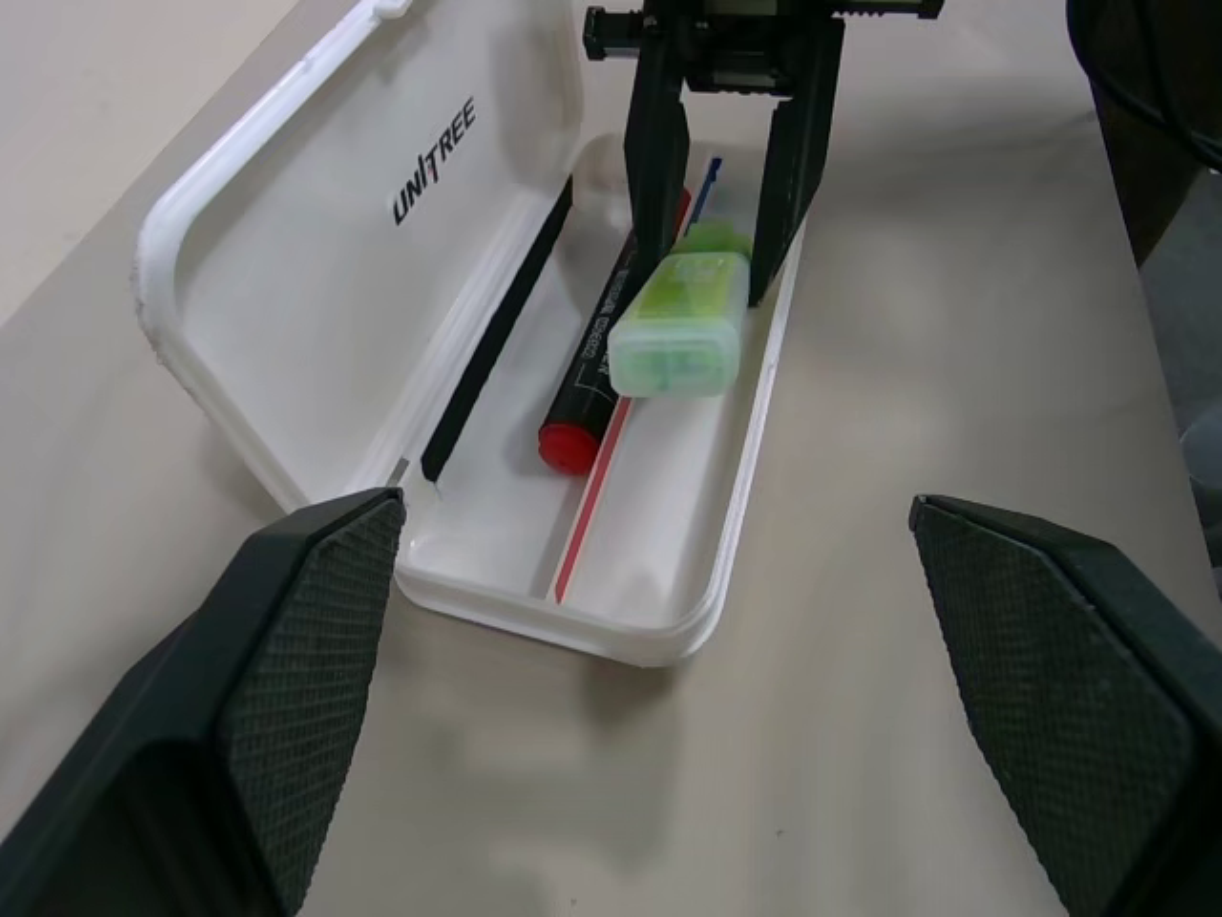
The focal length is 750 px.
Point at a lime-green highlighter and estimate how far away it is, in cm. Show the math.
Position in the image: (676, 342)
Endpoints: (630, 304), (744, 316)
Apparent span = sqrt((744 - 630)^2 + (316 - 304)^2) = 115 px
Real span: about 2.7 cm
Depth = focal length * real span / apparent span = 750 * 2.7 / 115 = 17.6 cm
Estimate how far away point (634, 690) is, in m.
0.172
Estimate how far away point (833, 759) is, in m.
0.160
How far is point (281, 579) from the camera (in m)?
0.070
